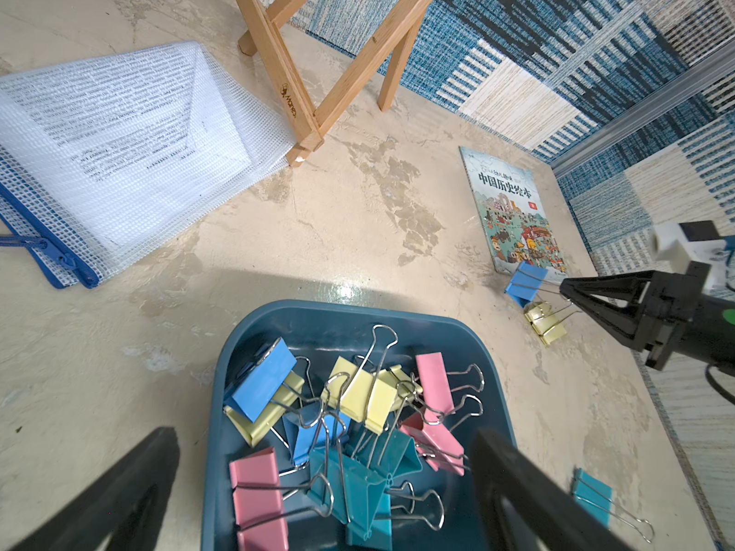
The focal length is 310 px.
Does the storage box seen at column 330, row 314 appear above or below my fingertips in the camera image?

Above.

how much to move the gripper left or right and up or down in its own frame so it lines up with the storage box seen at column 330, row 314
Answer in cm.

Right by 0.2 cm, then down by 3.9 cm.

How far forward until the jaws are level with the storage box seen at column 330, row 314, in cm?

Approximately 11.9 cm.

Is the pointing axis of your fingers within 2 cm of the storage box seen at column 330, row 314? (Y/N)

N.

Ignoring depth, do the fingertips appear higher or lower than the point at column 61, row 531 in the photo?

Higher.

